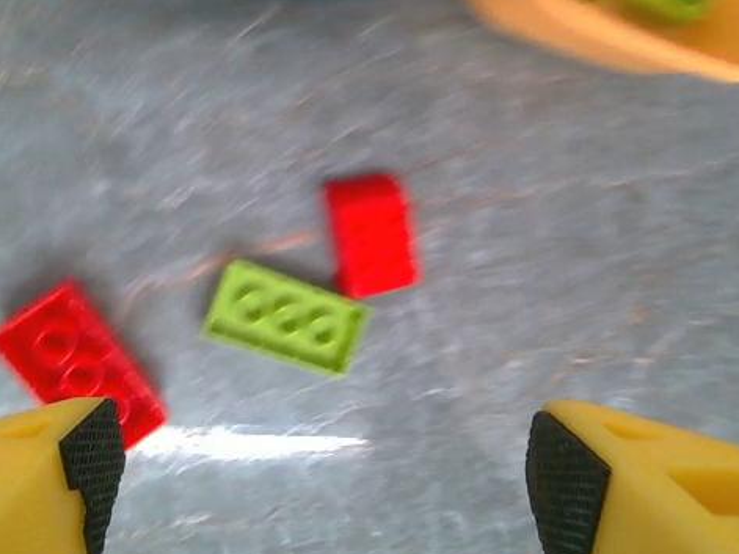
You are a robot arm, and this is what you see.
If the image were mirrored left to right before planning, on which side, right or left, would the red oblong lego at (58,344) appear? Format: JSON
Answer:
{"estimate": "right"}
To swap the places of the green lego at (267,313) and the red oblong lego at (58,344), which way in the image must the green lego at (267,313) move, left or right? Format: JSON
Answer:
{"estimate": "left"}
